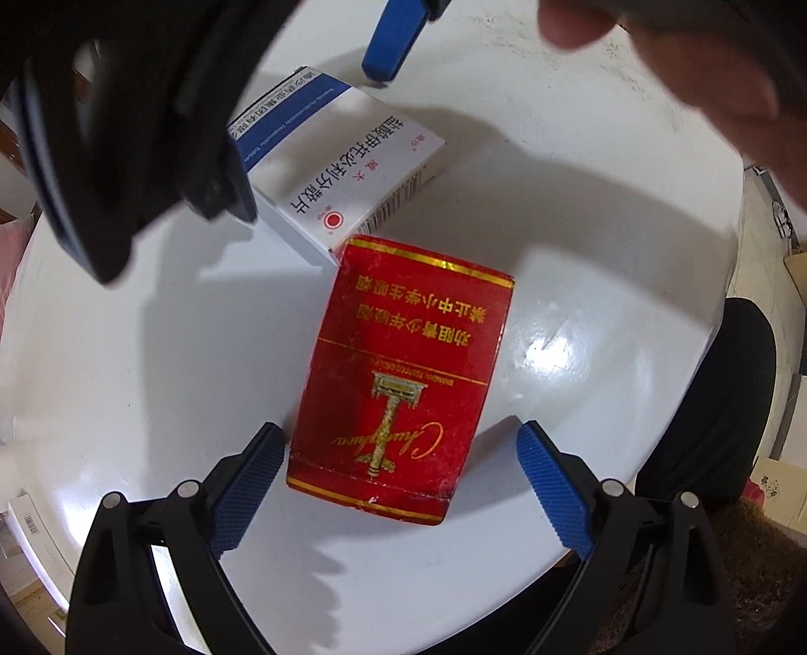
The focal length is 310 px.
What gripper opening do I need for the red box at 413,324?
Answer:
Close to 5.4 cm.
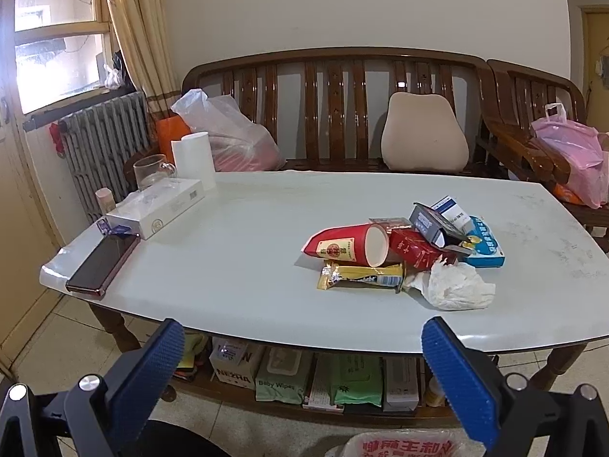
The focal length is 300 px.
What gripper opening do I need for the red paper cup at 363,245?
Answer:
Close to 4.3 cm.
